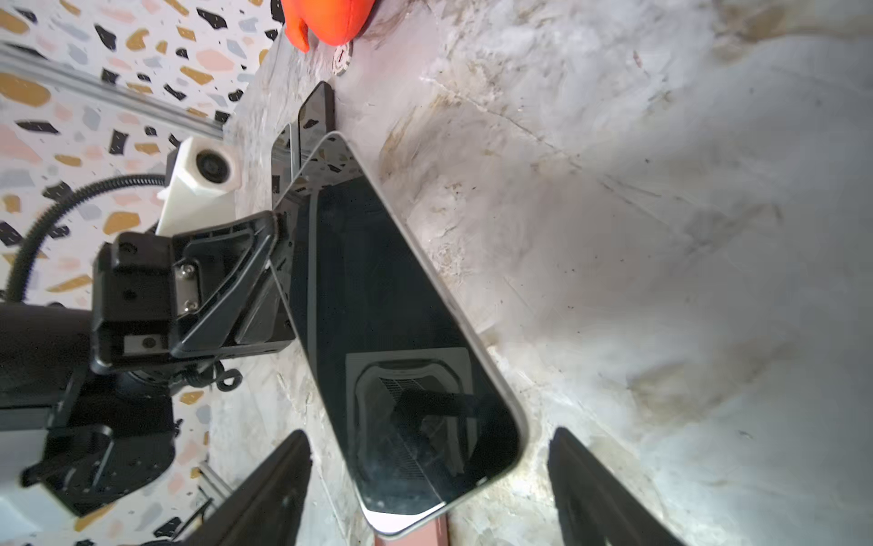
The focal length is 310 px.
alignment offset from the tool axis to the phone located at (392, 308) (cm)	1.3 to the left and 2.5 up
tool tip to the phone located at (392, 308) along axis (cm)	3.3
